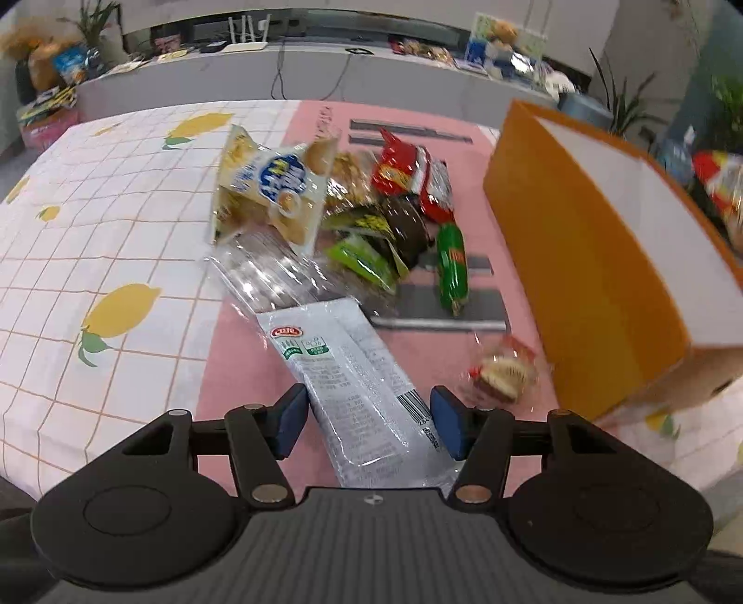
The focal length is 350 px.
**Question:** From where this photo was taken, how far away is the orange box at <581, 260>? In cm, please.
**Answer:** 19.6 centimetres

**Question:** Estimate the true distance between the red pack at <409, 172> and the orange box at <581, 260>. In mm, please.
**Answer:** 163 millimetres

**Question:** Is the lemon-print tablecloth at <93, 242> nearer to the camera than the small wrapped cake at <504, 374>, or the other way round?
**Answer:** The small wrapped cake

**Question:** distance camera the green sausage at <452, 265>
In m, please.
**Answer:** 0.248 metres

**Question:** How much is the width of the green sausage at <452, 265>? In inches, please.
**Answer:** 0.9 inches

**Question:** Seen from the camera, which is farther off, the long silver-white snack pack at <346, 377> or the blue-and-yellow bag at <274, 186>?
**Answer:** The blue-and-yellow bag

